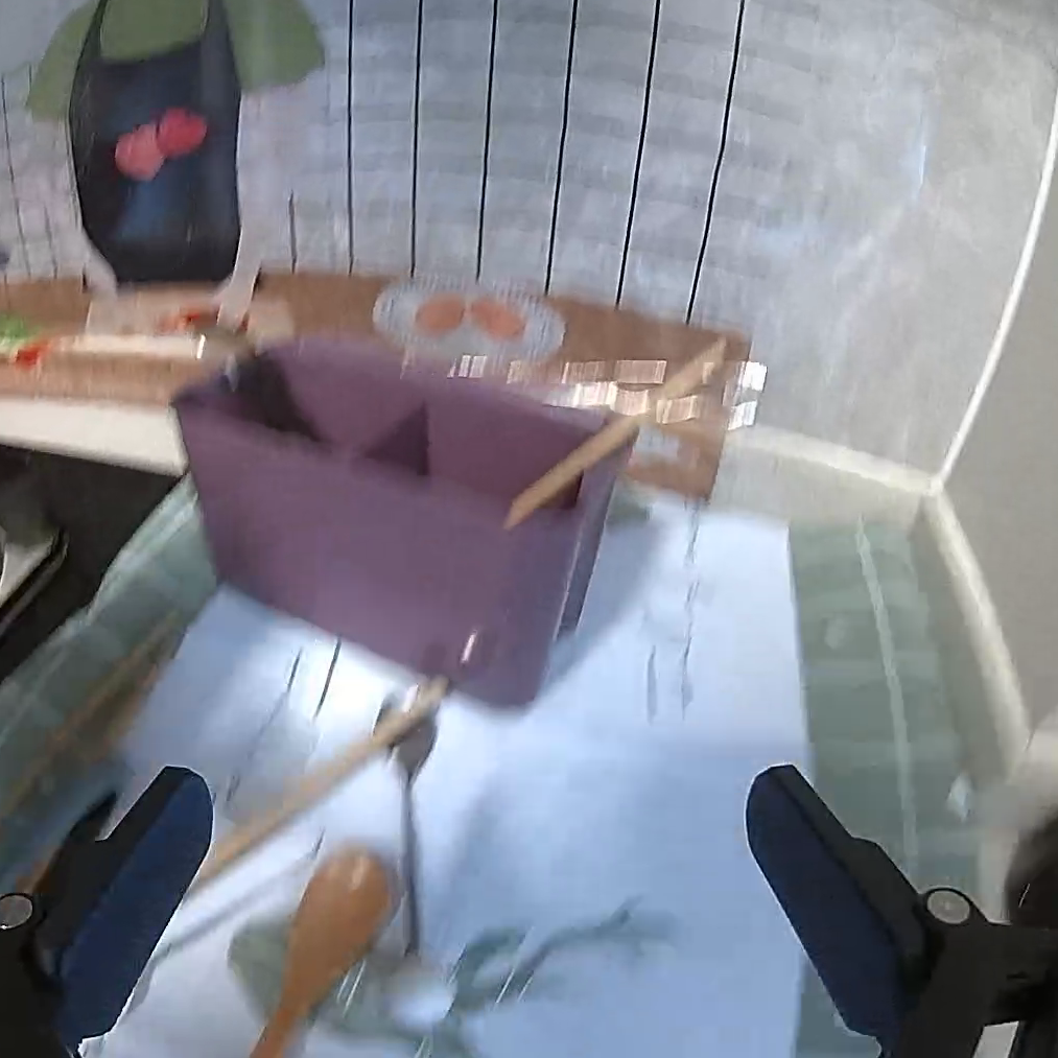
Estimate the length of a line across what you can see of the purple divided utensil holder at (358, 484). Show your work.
Physical size ≈ 12.5 cm
Edges: (338, 634), (419, 369)
Apparent size = √((419 − 338)² + (634 − 369)²) = 277 px
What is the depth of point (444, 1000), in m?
0.186
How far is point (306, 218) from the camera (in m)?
0.339
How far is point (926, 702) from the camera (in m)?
0.254
